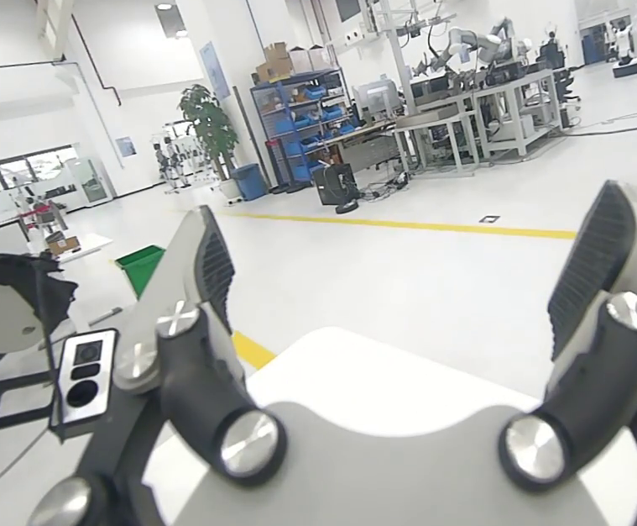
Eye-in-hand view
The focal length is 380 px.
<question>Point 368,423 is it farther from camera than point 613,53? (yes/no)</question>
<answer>no</answer>
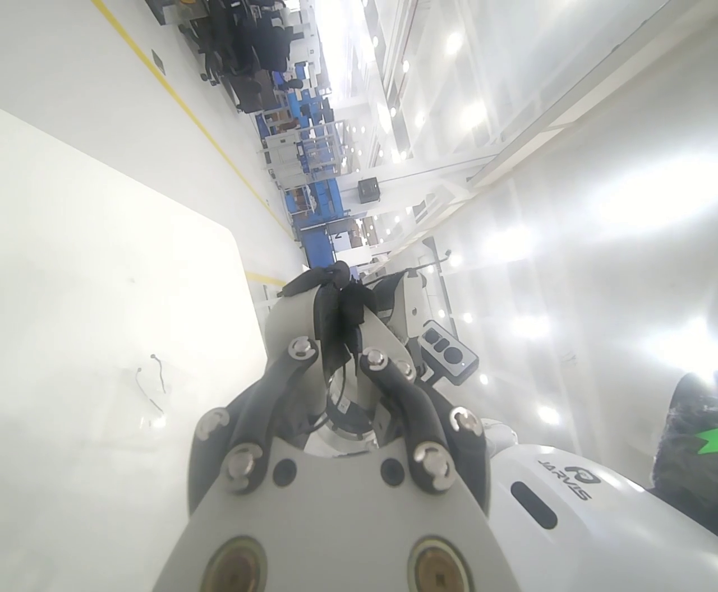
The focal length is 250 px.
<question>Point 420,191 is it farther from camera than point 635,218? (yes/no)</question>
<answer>yes</answer>
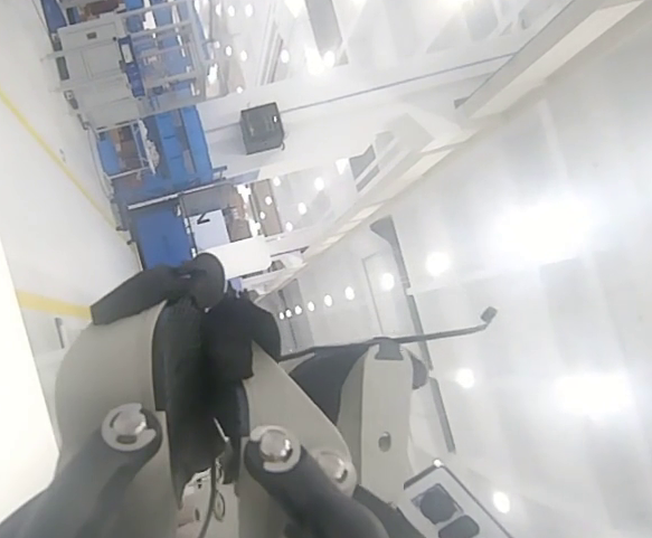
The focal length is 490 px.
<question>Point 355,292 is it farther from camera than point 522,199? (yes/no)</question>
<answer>yes</answer>
